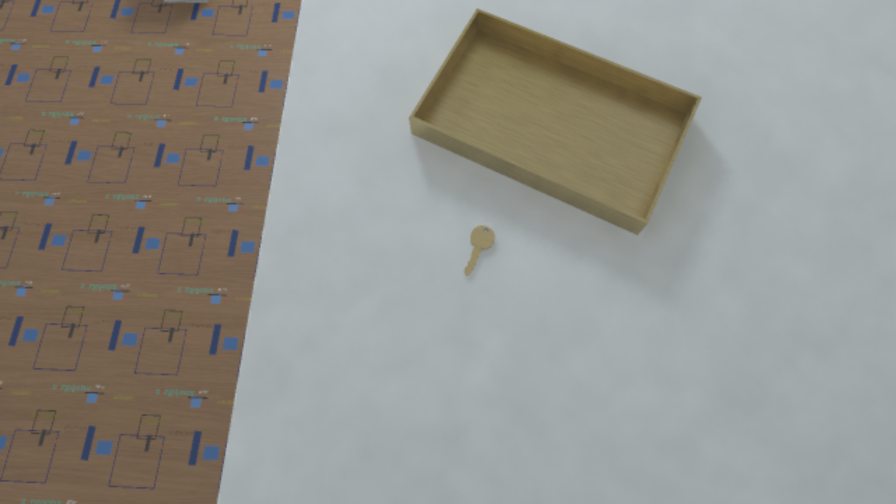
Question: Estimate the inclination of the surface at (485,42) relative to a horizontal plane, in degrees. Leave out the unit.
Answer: 0

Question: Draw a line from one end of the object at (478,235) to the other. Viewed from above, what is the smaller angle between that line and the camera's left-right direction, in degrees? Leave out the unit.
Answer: 57

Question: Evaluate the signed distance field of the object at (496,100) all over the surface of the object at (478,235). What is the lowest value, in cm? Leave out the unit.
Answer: 4.9

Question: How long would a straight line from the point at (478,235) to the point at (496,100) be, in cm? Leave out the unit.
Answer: 12.8

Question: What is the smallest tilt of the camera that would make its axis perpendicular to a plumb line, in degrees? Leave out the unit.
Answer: 71

